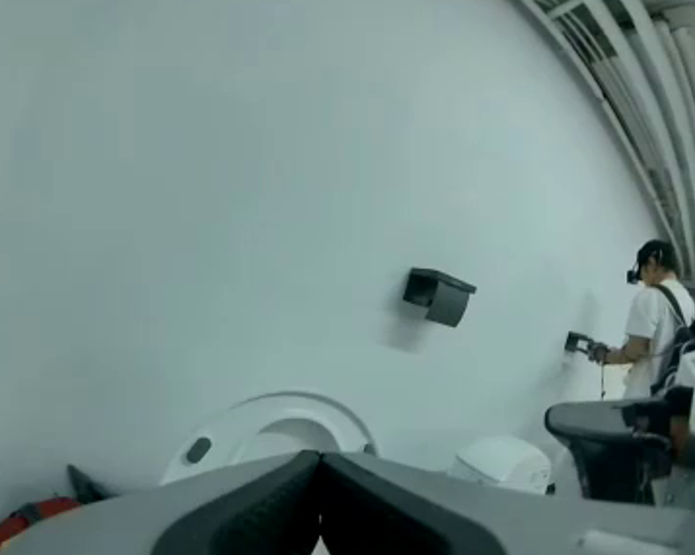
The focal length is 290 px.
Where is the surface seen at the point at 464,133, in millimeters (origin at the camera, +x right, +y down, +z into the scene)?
(393, -486, 928)

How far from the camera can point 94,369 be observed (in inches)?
19.81

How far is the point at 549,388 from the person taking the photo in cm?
134.1

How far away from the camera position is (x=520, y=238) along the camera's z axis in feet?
3.587

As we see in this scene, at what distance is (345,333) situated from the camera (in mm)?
777

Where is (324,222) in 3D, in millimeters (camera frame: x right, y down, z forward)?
(-57, -137, 732)

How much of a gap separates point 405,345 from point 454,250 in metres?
0.344

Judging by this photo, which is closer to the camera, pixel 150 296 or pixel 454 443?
pixel 150 296

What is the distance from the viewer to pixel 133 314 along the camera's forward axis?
54.4 centimetres

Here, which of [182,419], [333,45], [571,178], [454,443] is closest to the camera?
[182,419]

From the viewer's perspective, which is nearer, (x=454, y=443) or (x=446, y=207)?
(x=446, y=207)

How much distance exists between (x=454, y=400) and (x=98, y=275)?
1143 mm

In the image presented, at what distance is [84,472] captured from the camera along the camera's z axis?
0.474 m

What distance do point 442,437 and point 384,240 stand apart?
76.3 centimetres

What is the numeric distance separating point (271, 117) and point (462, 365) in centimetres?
97.0

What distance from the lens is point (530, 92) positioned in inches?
43.69

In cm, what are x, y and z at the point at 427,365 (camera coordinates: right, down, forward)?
(26.3, 28.1, 91.7)

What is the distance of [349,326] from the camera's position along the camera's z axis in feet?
2.561

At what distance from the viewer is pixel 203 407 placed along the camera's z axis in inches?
24.30

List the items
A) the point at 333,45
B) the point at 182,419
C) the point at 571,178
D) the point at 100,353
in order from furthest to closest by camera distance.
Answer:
the point at 571,178
the point at 333,45
the point at 182,419
the point at 100,353

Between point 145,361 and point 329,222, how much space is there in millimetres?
553

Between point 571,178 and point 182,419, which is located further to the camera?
point 571,178

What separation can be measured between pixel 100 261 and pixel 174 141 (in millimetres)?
309
